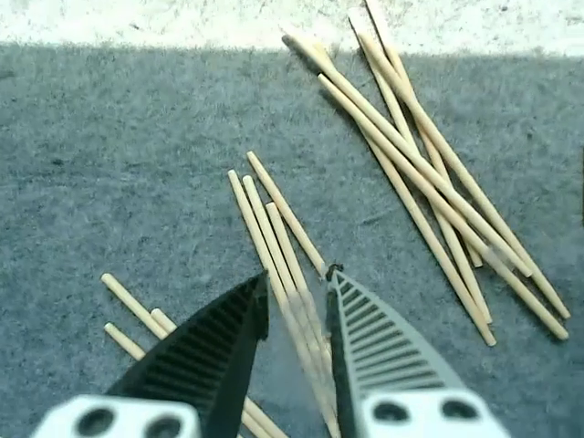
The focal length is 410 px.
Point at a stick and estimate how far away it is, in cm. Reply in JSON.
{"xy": [370, 128], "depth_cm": 23.2}
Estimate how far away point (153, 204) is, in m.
0.236
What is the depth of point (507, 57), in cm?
24.0
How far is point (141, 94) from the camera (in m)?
0.244
